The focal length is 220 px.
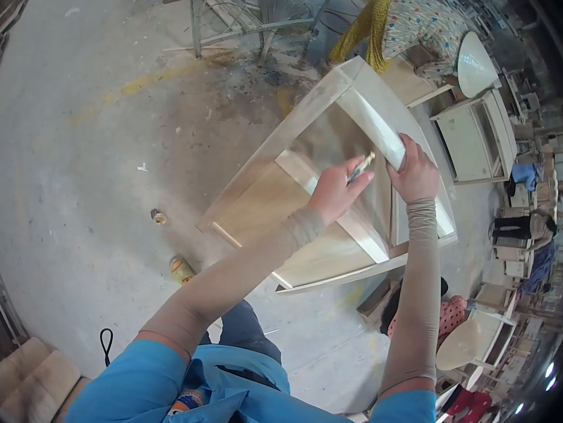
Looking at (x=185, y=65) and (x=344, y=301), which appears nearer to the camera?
(x=185, y=65)

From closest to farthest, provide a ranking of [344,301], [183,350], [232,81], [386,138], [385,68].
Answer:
[183,350], [386,138], [385,68], [232,81], [344,301]

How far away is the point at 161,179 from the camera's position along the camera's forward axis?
111.0 centimetres

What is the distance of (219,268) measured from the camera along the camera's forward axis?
0.254 meters

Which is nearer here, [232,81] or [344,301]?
[232,81]

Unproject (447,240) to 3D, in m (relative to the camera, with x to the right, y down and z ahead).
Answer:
(0.379, 0.070, 0.400)

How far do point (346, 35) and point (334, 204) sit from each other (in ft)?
4.568

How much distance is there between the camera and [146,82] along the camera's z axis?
103.2 cm

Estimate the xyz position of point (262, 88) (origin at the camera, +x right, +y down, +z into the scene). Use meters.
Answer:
(-0.116, -0.792, 1.289)

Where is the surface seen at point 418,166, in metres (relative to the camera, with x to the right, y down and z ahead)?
(0.231, -0.071, 0.317)

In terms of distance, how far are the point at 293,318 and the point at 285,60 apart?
1788 millimetres

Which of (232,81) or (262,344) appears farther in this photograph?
(232,81)

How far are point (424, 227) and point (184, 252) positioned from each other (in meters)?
1.145

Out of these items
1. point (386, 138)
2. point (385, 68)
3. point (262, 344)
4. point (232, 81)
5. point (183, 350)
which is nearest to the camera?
point (183, 350)

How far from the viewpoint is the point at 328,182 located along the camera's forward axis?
31.4cm

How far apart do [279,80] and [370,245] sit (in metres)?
1.261

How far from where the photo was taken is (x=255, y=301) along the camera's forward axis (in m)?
1.293

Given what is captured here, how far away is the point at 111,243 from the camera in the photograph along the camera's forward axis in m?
1.046

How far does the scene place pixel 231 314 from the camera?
29.87 inches

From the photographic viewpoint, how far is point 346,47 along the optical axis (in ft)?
3.921

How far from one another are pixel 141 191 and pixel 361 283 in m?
1.557

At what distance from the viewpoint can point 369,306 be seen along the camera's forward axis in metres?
1.646

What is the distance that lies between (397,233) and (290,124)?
17.64 inches
